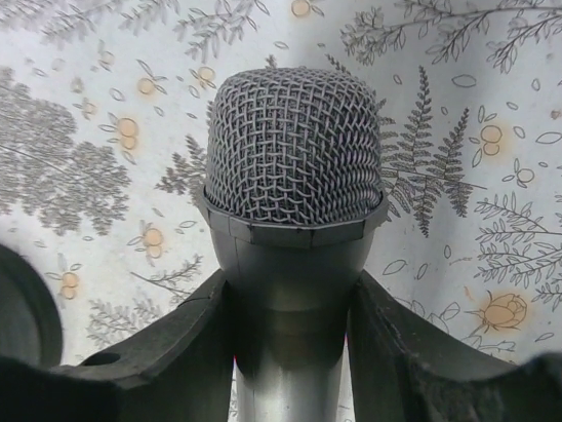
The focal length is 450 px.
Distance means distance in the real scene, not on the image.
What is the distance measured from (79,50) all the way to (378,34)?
156 millimetres

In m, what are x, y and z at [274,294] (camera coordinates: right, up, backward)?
(-0.002, -0.020, -0.108)

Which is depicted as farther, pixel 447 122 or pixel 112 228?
pixel 112 228

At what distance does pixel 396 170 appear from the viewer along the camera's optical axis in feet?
0.687

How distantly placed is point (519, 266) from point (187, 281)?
0.167 meters

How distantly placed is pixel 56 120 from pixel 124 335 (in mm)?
126

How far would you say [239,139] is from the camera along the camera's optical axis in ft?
0.327

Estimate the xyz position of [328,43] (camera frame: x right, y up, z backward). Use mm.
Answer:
(23, 79, -210)

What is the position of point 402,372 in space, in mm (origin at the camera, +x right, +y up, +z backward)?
(19, -25, -66)

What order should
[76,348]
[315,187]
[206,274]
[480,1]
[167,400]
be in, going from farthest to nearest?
[76,348] → [206,274] → [480,1] → [315,187] → [167,400]

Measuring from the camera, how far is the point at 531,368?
1.37 inches

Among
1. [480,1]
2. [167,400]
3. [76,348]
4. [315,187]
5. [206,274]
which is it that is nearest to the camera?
[167,400]

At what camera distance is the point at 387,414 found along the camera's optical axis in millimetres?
74

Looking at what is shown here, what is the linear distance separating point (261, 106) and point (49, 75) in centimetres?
19.7

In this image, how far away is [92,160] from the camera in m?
0.246

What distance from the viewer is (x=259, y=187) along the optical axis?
0.319ft

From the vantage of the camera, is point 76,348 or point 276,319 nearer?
point 276,319

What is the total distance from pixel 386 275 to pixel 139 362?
0.536ft

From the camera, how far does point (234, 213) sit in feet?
0.331

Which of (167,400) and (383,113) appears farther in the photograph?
(383,113)

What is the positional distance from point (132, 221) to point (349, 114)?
17.7cm

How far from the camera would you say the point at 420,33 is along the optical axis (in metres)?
0.200

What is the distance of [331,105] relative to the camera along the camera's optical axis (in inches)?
3.80
